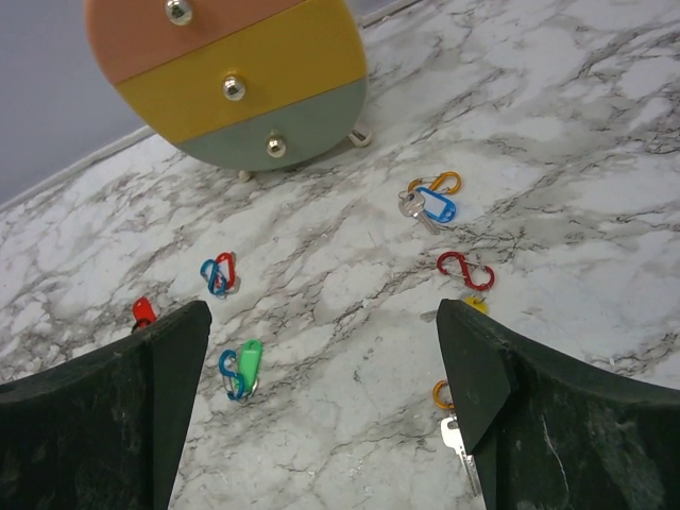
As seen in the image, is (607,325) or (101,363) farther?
(607,325)

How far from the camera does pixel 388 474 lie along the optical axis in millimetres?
304

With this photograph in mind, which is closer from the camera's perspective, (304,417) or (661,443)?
(661,443)

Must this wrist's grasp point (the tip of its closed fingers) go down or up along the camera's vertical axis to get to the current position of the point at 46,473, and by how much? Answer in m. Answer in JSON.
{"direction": "down", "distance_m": 0.017}

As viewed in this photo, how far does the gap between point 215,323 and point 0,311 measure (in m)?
0.39

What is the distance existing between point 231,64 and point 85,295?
362mm

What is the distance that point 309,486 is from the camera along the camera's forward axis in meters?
0.32

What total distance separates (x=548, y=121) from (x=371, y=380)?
0.949ft

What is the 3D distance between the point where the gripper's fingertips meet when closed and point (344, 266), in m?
0.25

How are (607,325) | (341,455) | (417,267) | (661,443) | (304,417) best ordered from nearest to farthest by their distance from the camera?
(661,443) → (607,325) → (341,455) → (304,417) → (417,267)

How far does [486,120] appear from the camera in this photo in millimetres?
419

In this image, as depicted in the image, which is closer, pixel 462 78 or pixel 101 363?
pixel 101 363

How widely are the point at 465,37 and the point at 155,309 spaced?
18.76 inches

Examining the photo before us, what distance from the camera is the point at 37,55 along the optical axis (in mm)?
557

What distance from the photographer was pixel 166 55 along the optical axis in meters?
0.35

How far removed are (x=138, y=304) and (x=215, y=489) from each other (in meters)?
0.23

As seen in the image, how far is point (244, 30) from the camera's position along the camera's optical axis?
331 millimetres

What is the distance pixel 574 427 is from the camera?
6.6 centimetres

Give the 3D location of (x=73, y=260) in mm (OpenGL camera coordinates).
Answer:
(-372, -5, -574)

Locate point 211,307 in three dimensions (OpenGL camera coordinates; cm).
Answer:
(-13.7, -5.3, -44.2)

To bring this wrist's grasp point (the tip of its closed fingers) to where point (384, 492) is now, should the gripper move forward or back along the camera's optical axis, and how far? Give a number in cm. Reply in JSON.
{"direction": "forward", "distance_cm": 15.1}

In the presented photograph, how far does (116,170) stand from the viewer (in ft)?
2.11

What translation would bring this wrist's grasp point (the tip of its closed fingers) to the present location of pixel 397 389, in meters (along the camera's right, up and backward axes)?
(0.051, -0.086, -0.181)

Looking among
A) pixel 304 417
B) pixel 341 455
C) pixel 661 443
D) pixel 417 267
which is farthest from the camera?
pixel 417 267

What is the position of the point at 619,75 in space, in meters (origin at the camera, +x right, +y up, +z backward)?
(0.258, 0.168, -0.384)

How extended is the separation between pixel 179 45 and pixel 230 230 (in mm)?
203

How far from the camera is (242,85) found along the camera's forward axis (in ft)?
1.19
